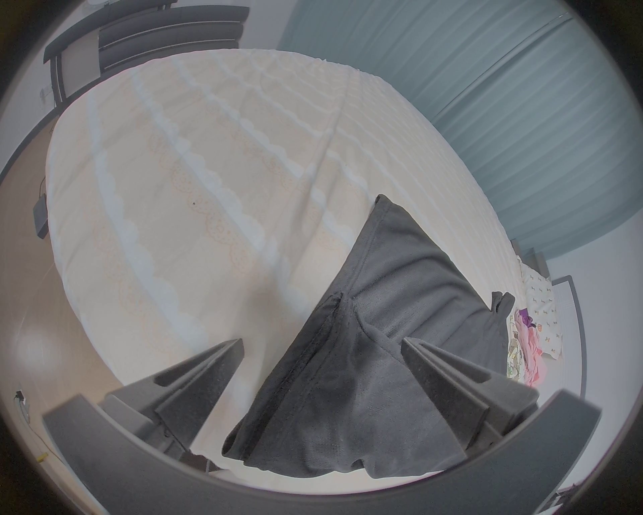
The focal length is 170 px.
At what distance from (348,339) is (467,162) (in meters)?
1.63

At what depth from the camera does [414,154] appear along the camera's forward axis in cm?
35.0

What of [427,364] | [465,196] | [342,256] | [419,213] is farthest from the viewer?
[465,196]

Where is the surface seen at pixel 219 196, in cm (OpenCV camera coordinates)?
(-8.1, -4.9, 12.3)

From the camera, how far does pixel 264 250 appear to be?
0.13m

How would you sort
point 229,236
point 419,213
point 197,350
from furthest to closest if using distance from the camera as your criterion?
point 419,213 > point 229,236 > point 197,350

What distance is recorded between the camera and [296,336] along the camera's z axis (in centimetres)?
11.6

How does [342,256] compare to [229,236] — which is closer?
[229,236]

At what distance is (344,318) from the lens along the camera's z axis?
0.13m

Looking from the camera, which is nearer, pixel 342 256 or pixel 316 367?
pixel 316 367

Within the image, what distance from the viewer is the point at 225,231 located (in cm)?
11.8

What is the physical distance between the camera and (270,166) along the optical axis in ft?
0.51

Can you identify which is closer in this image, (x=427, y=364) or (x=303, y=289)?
(x=427, y=364)

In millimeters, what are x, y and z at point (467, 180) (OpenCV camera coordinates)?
(681, -361, 616)

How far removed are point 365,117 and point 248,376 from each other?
460 mm

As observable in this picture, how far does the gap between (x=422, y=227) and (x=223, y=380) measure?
0.29 metres

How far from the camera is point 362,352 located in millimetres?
122

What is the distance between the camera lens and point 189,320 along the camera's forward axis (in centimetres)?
9.0

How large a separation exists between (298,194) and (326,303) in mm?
101

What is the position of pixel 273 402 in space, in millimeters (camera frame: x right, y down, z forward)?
(-28, 86, 83)

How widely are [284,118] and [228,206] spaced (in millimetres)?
164

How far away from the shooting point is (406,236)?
193mm

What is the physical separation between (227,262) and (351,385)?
125 mm
